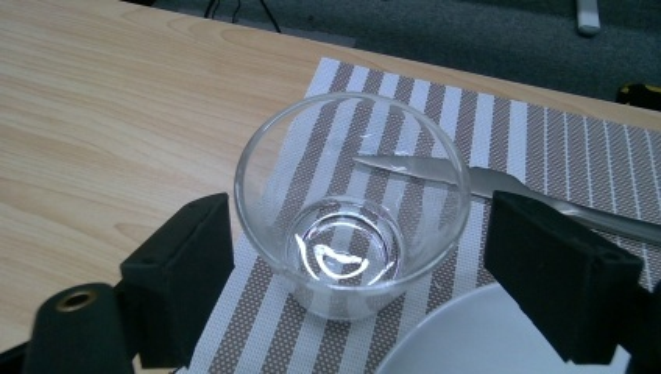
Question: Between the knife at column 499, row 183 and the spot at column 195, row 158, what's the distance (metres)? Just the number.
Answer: 0.187

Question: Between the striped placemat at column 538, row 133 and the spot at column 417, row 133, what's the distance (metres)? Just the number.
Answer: 0.140

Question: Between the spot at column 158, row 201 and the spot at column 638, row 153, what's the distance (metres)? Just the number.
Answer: 0.301

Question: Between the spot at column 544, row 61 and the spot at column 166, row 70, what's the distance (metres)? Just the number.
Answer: 1.387

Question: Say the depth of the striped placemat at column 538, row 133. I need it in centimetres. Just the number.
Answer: 22.3

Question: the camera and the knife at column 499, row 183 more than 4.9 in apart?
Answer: yes

